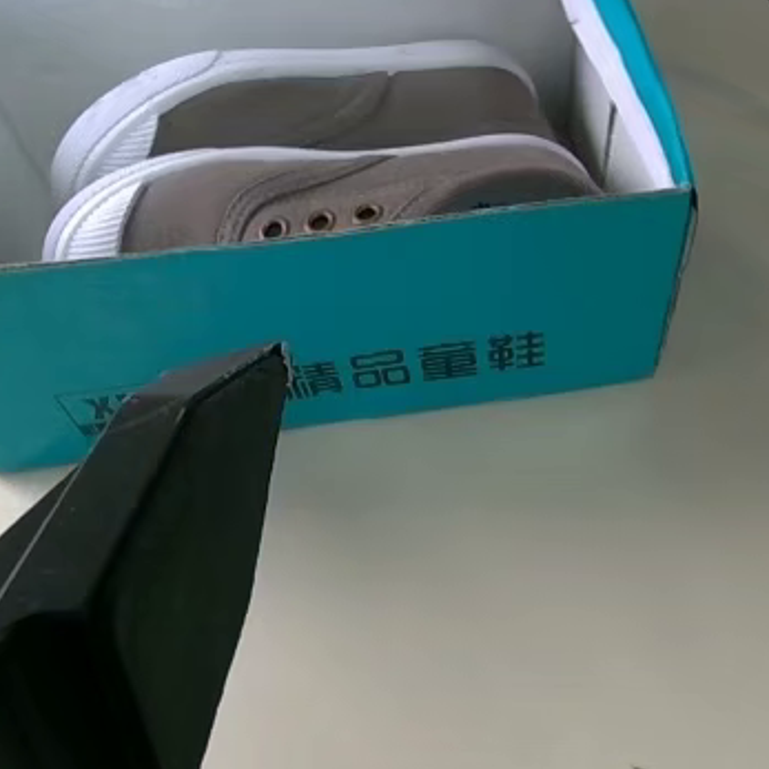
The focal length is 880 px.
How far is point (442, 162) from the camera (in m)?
0.222
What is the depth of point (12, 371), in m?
0.197
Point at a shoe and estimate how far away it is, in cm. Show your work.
Location: (419, 91)
Edges: (65, 136), (527, 75)
Span in the image = √((527 - 65)² + (136 - 75)²) = 466 px
Real span ≈ 13.2 cm
Distance from the camera = focal length · real span / span in the image = 880 · 13.2 / 466 = 24.9 cm
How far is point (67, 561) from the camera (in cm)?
6.2
